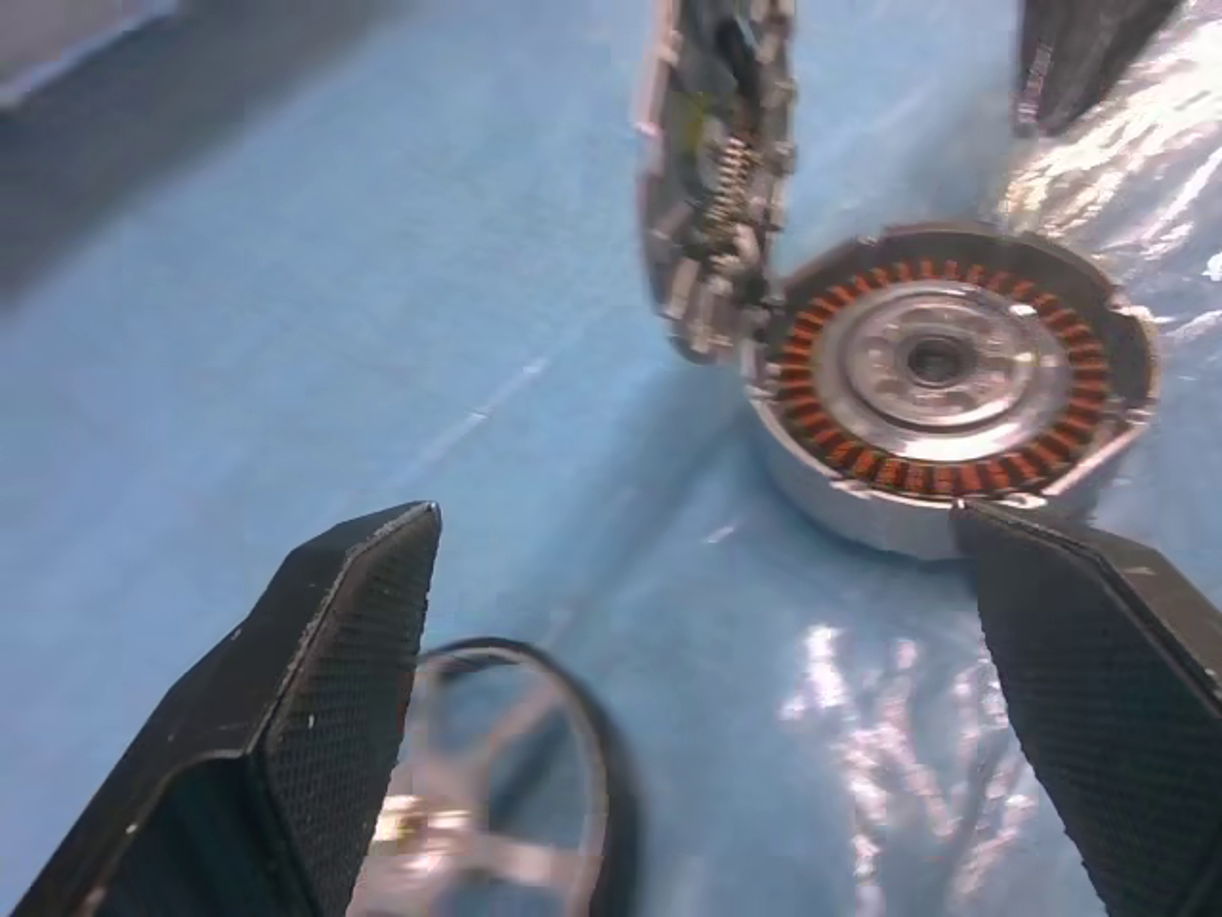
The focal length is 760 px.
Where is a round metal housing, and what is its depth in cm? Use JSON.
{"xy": [951, 362], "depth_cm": 17.8}
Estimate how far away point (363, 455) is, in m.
0.230
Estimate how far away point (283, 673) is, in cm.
6.5
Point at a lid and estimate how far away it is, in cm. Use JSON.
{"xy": [718, 86], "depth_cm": 16.1}
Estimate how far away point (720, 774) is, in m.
0.159
